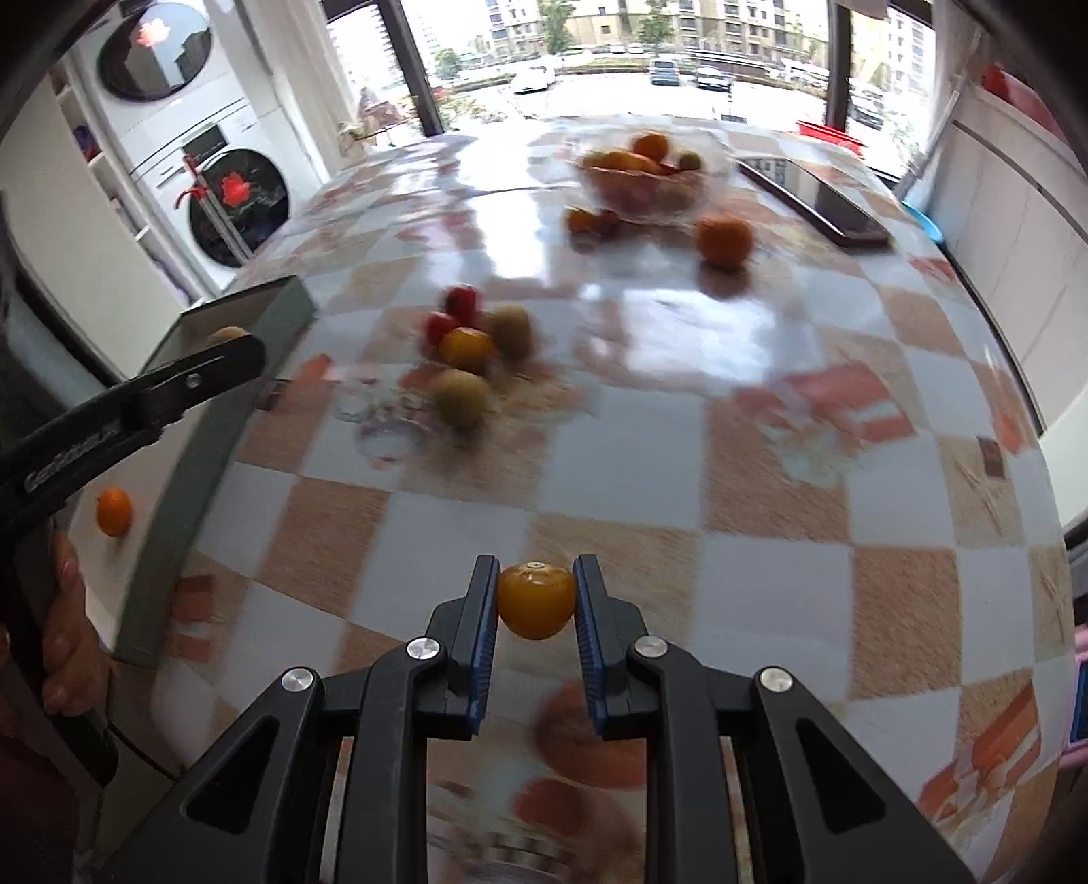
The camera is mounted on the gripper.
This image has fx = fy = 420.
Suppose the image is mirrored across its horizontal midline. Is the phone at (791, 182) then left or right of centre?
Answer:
Right.
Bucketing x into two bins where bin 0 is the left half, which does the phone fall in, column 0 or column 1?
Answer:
Column 1.
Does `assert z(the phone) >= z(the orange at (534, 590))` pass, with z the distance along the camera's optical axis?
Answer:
Yes.
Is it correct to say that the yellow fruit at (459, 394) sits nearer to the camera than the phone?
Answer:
Yes.
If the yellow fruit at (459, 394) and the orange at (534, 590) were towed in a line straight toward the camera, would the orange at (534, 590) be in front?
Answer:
Yes.
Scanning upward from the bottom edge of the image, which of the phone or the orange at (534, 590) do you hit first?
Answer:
The orange.
